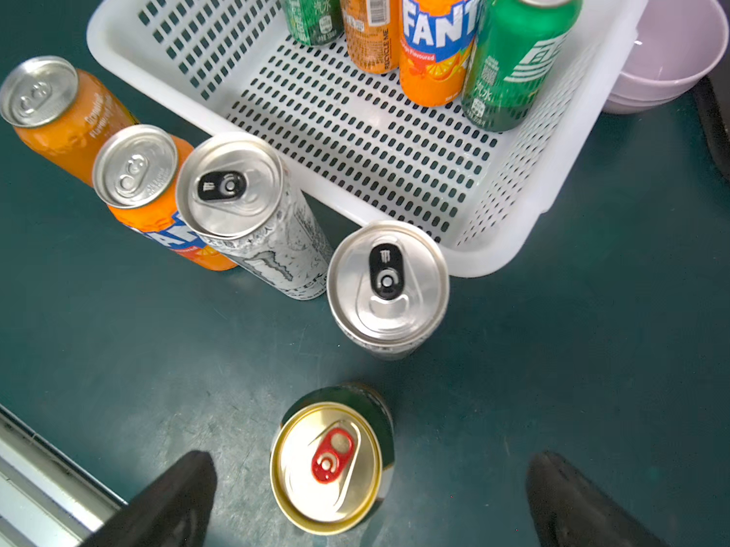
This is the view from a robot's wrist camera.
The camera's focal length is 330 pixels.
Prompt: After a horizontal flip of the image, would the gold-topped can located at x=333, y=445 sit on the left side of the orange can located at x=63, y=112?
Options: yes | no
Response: yes

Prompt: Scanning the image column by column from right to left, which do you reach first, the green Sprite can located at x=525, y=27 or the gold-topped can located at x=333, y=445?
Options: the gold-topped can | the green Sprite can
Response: the green Sprite can

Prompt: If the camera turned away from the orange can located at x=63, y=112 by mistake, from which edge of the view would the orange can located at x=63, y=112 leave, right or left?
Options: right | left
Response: left

